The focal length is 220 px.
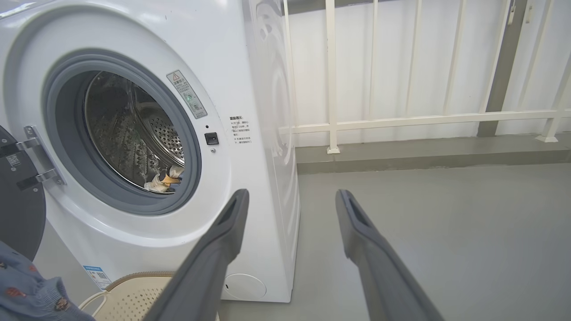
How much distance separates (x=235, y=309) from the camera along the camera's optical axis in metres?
0.51

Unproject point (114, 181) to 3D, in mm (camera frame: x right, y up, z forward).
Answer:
(-380, -48, 478)

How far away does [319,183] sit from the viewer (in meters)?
0.97

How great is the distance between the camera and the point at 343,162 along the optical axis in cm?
100.7

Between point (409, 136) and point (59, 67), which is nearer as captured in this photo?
point (59, 67)

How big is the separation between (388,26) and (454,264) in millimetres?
866

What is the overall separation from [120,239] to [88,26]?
0.41 m

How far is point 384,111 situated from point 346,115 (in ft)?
0.56

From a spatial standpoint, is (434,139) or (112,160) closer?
(112,160)

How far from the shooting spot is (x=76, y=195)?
45.0 cm

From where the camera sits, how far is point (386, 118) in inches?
39.44

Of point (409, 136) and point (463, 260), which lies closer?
point (463, 260)

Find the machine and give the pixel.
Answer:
(292, 201)

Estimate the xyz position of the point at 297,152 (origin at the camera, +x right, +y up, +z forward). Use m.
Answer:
(0.066, 0.038, 1.109)

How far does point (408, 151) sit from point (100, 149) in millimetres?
1135

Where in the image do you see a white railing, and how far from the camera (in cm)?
(401,120), 98.7 cm

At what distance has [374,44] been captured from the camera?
867 mm

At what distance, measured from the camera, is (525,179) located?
0.81 metres

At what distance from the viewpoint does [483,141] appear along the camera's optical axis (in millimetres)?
1020
